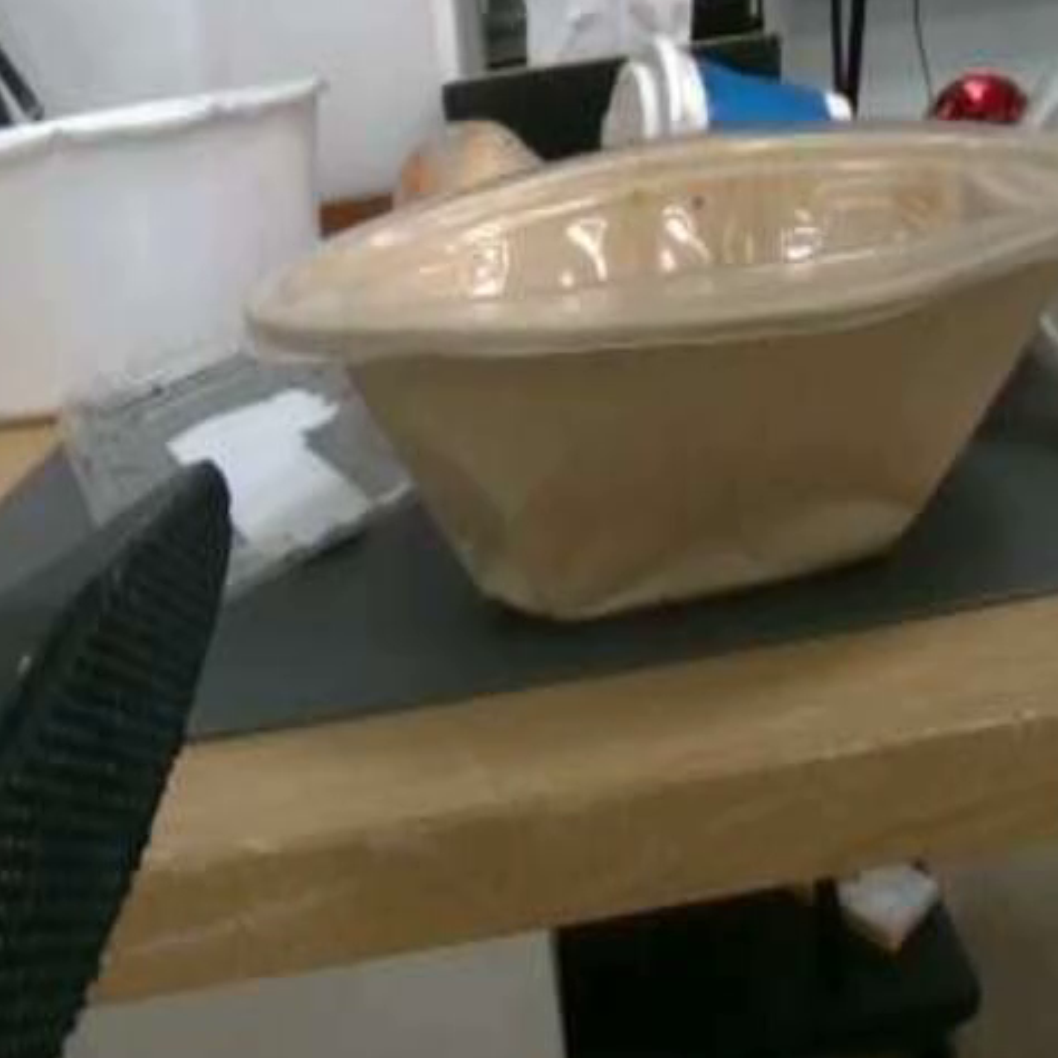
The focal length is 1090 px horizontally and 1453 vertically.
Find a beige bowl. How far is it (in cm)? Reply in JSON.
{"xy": [681, 367], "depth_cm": 19.6}
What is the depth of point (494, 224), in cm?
29.4
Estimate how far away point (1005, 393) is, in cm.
32.0
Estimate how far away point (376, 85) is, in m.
0.753
